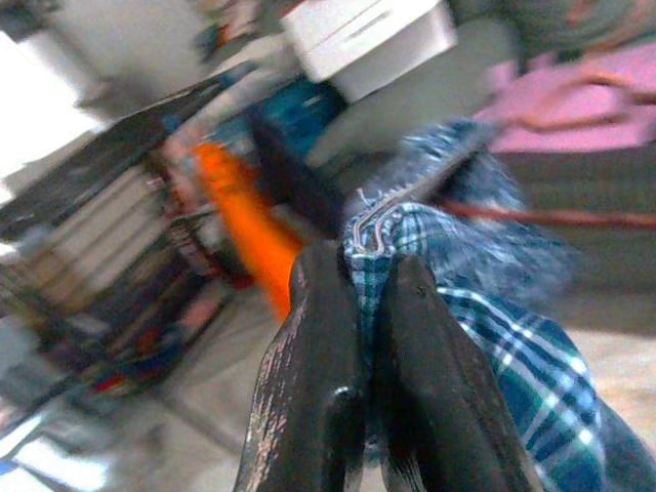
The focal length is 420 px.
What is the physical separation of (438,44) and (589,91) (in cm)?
39.4

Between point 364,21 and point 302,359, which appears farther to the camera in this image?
point 364,21

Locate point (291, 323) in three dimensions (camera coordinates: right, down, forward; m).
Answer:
(-0.006, 0.013, 0.067)

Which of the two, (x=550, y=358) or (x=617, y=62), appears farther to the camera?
(x=617, y=62)

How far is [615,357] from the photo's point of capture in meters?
0.846

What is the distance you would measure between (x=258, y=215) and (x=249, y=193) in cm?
5.1

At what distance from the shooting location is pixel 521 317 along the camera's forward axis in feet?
0.322

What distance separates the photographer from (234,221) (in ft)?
2.773

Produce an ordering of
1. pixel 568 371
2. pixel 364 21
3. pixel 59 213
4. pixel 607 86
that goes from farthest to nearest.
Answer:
pixel 364 21
pixel 607 86
pixel 59 213
pixel 568 371

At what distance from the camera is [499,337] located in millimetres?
96

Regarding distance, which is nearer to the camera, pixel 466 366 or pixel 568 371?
pixel 466 366

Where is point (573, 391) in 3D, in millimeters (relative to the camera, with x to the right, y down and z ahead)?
(53, 32, 91)

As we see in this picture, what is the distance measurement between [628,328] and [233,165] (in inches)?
35.19

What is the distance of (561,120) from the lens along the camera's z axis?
78.6 centimetres

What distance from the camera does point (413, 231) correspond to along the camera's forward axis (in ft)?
0.349

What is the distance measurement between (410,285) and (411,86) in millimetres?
1004

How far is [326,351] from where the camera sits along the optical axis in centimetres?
6.1

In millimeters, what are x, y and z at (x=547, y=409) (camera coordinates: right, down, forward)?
(47, 36, 90)

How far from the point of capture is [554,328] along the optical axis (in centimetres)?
9.9

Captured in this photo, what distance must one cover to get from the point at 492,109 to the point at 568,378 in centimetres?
97.1

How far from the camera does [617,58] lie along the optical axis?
86.0 cm

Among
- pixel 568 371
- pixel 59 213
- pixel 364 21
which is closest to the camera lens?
pixel 568 371

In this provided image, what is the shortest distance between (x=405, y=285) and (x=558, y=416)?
4.9cm
